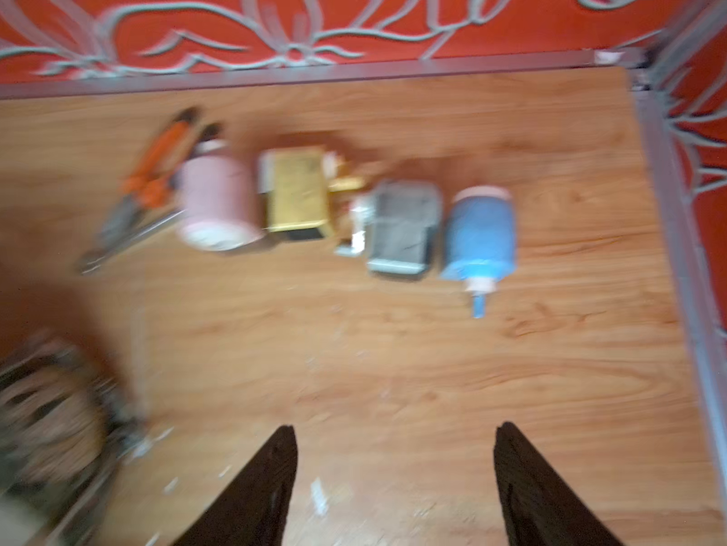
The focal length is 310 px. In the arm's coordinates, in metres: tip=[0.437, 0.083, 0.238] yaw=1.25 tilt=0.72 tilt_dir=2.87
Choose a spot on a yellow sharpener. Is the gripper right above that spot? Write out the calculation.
Yellow sharpener: at (299, 173)
Where the gripper would land: (408, 380)
Error right in the image: about -0.104 m
Error up in the image: about 0.178 m
Image right, in the arm's axes = (cos(yaw), sin(yaw)) = (cos(1.25), sin(1.25)) = (0.315, 0.949)
Image up, in the arm's axes = (-sin(yaw), cos(yaw)) = (-0.949, 0.315)
Move = error right * image right + error up * image up = -0.104 * (0.315, 0.949) + 0.178 * (-0.949, 0.315) = (-0.202, -0.043) m
Target = tip + move = (0.437, 0.083) + (-0.202, -0.043) = (0.235, 0.040) m
Length of the move = sqrt((-0.202)^2 + (-0.043)^2) = 0.207 m
Lined up (within 0.02 m)? 0.207 >= 0.02, so no
